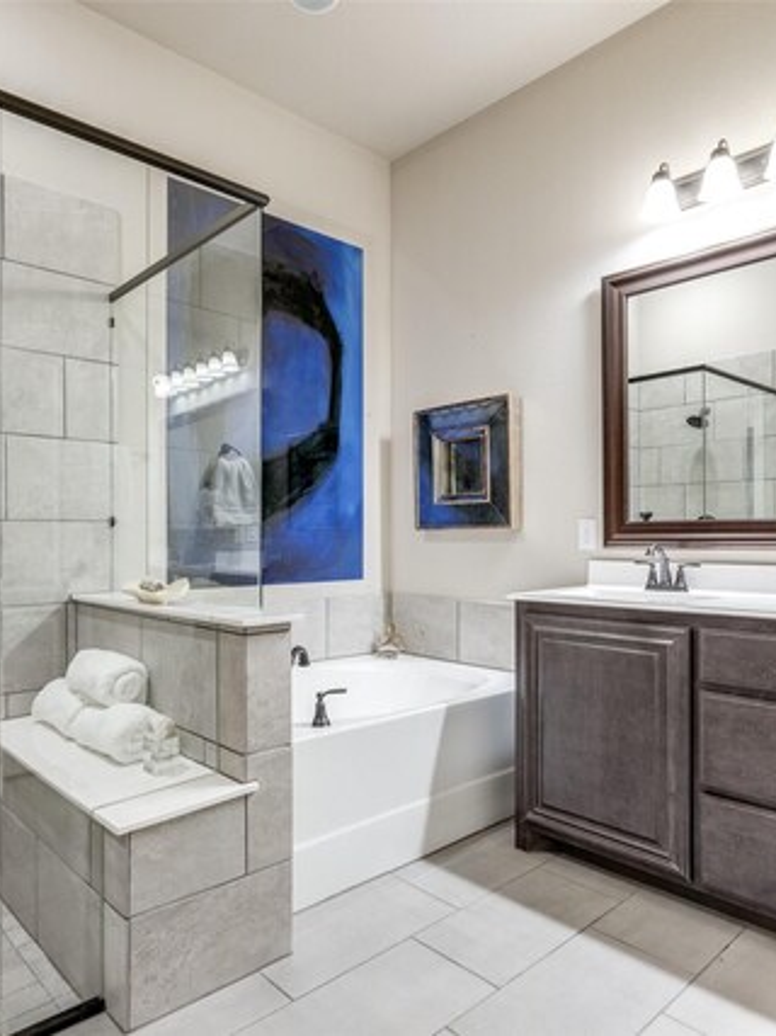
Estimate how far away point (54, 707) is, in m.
2.148
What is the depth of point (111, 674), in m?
2.045
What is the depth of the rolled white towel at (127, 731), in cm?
189.6
